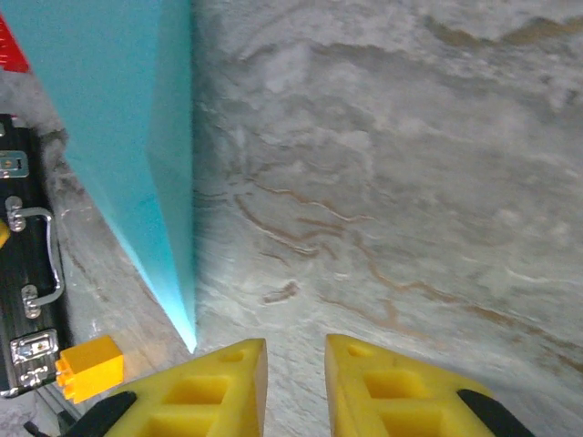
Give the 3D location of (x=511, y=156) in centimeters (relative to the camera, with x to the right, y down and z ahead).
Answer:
(5.6, -1.6, 9.0)

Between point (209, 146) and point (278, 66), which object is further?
point (209, 146)

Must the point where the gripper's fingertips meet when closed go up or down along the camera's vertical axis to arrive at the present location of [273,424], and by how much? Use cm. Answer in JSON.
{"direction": "down", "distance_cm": 6.6}

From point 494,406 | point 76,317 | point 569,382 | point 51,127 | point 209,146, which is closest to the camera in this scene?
point 494,406

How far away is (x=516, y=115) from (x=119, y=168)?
157mm

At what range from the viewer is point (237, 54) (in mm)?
152

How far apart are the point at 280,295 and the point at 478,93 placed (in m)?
0.107

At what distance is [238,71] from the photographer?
154 millimetres

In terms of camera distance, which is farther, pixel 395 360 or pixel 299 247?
pixel 299 247

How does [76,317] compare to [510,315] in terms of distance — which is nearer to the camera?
[510,315]

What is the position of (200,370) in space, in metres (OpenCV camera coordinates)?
(-0.019, 0.031, 0.072)

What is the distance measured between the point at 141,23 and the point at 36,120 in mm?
306

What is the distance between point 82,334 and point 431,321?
394 mm

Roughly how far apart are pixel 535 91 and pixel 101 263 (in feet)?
1.061

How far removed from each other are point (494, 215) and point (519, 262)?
0.014m

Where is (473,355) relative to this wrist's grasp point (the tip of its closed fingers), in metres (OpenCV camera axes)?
(0.052, 0.005, 0.010)

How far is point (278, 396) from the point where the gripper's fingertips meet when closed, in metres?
0.089

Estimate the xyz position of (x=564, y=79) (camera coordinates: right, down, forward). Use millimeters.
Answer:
(62, -32, 80)

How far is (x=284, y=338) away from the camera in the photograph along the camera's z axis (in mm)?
158

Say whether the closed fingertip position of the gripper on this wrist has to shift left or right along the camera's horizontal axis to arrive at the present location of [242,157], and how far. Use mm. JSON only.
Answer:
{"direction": "left", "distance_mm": 24}

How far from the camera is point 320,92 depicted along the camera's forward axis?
0.415ft

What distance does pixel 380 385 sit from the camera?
0.236ft

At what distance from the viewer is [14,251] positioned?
36.4 centimetres

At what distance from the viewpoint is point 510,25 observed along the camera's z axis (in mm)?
86

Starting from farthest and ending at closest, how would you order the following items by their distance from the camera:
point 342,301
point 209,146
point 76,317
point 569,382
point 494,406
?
point 76,317 → point 209,146 → point 342,301 → point 569,382 → point 494,406

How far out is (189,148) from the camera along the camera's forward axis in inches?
7.14

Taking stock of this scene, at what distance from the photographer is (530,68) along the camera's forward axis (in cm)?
8.4
